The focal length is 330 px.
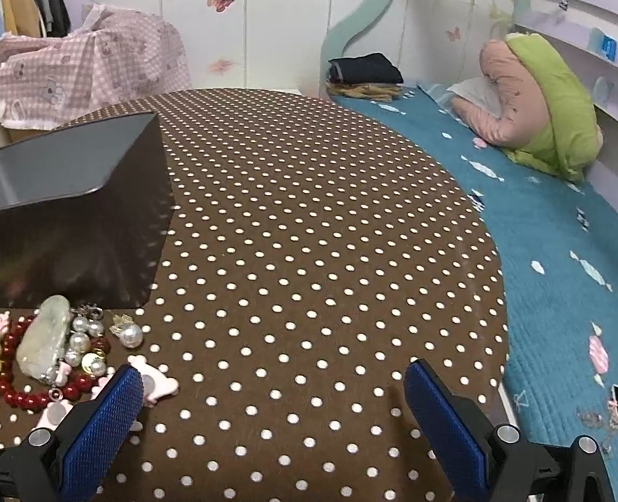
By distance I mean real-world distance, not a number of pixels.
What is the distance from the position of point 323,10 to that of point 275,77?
0.452 metres

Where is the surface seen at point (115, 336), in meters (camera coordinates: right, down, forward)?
(-0.092, 0.040, 0.134)

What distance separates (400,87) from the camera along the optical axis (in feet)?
4.577

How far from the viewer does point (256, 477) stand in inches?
3.80

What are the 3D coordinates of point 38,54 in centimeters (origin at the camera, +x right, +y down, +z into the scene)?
(-78.0, -63.4, 59.5)

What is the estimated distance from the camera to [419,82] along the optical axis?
1.605 metres

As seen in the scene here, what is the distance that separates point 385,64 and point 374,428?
5.214ft

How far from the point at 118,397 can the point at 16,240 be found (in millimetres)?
93

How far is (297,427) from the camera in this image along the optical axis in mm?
113

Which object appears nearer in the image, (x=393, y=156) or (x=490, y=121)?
(x=393, y=156)

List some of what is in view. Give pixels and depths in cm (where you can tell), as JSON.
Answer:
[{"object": "box", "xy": [63, 211], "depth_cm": 10.1}, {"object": "jade pendant", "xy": [43, 338], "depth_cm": 11.1}, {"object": "green-pink pillow", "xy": [541, 106]}, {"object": "red bead bracelet", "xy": [33, 381]}]

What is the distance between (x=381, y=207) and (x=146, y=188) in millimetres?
152

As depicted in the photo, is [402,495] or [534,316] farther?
[534,316]

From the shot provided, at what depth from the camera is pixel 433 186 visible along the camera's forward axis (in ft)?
0.843

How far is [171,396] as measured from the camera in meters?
0.116

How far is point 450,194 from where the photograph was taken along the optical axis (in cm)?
25.0

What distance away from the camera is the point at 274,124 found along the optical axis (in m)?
0.331

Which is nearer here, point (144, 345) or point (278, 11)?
point (144, 345)
